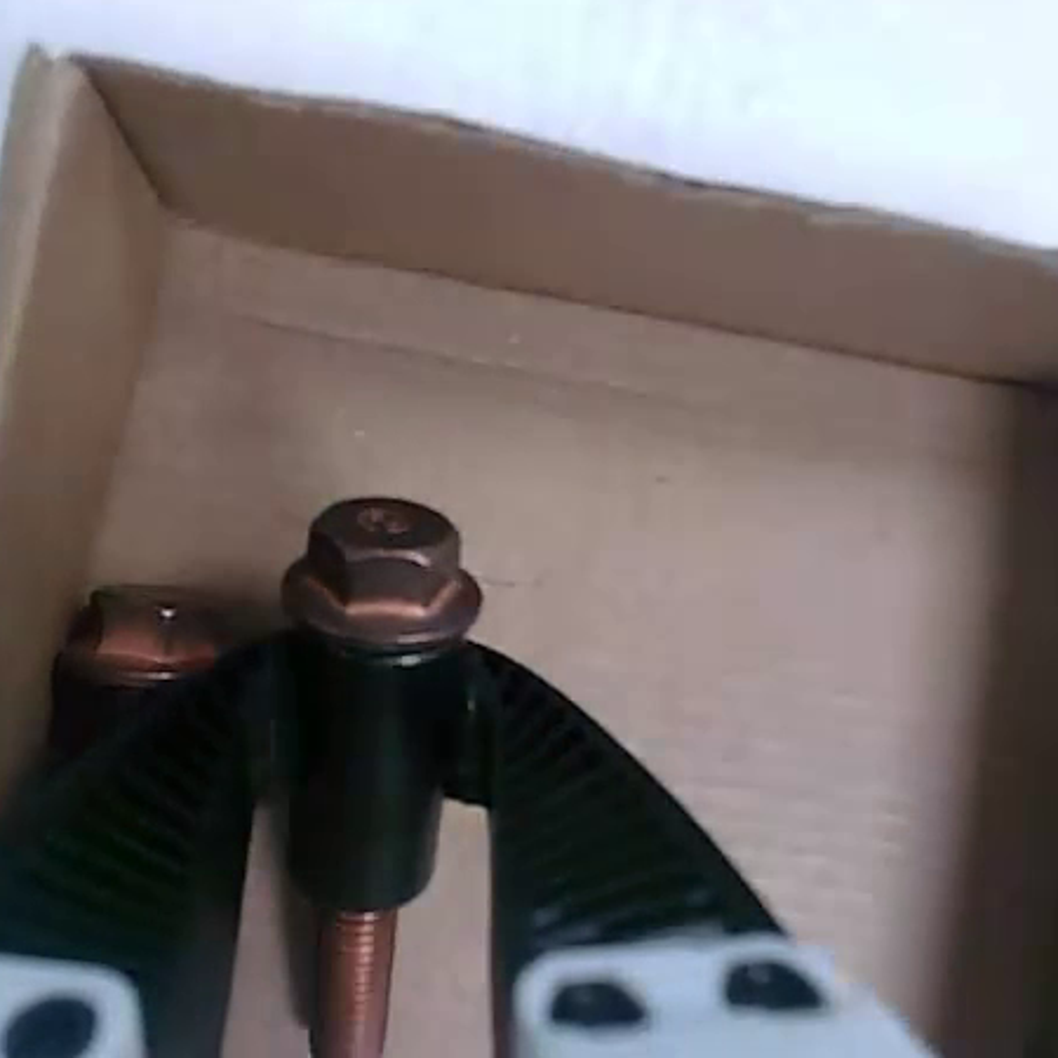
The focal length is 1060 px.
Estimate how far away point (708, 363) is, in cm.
14.7
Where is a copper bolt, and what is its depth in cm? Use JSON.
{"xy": [382, 572], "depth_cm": 11.2}
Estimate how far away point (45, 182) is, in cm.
9.3
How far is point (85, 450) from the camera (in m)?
0.12
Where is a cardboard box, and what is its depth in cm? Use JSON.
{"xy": [572, 191], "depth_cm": 10.8}
